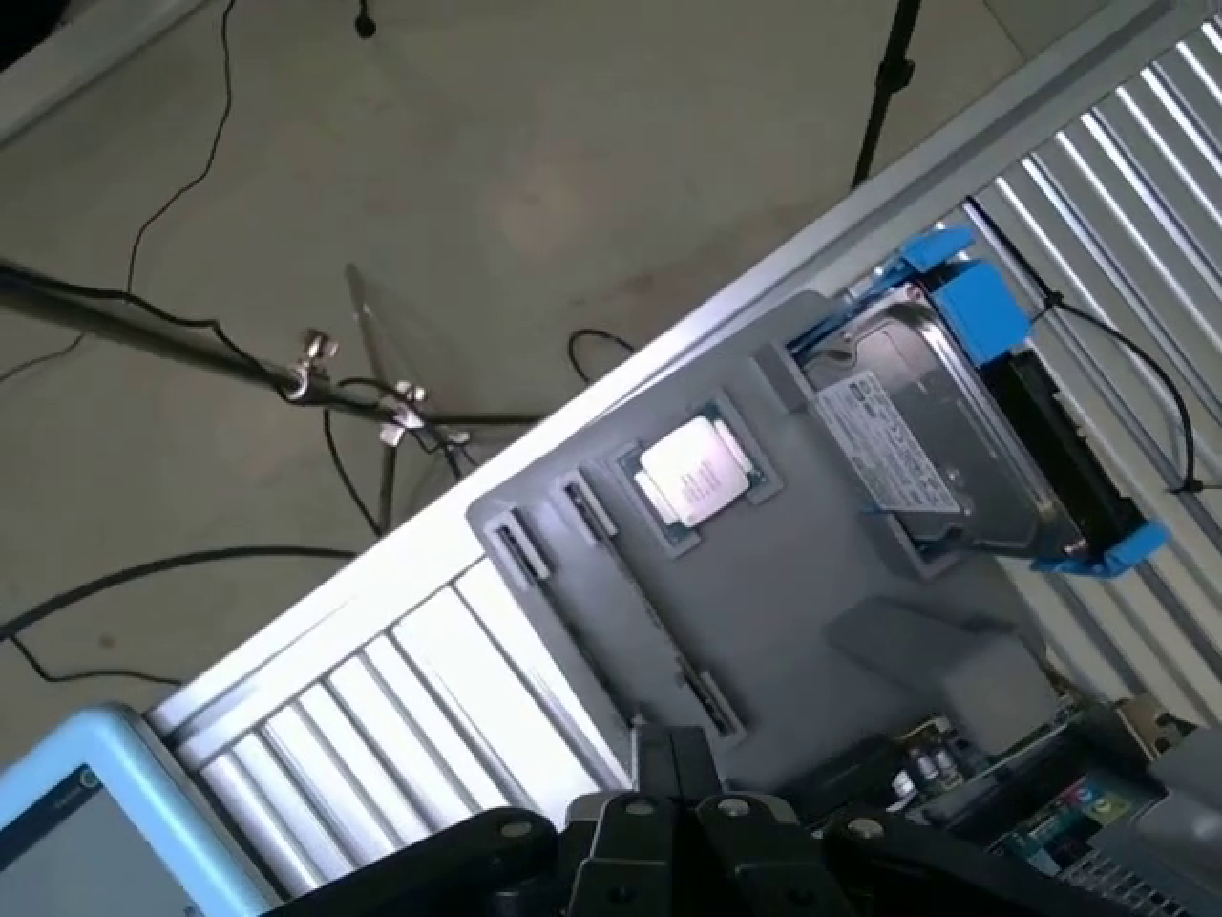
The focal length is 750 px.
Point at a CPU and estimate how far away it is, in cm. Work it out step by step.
Location: (692, 472)
Opposite edges: (650, 502), (737, 443)
Apparent size = sqrt((737 - 650)^2 + (502 - 443)^2) = 105 px
Actual size ≈ 5.0 cm
Depth = focal length * actual size / apparent size = 750 * 5.0 / 105 = 35.7 cm
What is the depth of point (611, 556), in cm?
34.6
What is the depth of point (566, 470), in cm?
36.4
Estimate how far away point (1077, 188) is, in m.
0.387
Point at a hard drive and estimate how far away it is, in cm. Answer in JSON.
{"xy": [936, 430], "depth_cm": 25.2}
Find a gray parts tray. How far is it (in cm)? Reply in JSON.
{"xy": [821, 554], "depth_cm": 36.6}
